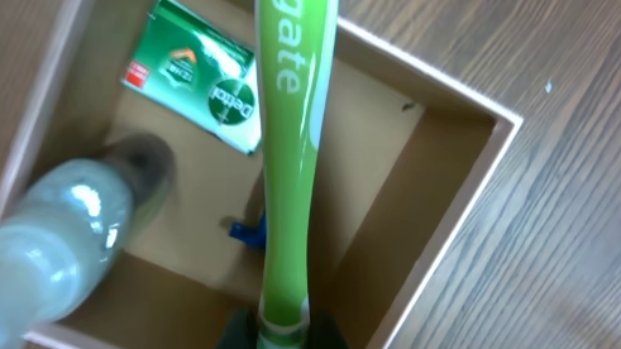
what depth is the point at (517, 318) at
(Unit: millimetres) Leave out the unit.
331

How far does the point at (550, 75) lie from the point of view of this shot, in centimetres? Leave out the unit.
28.7

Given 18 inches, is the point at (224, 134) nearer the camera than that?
Yes.

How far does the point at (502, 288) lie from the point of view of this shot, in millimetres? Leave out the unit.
323

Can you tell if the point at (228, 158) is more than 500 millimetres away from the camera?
No.

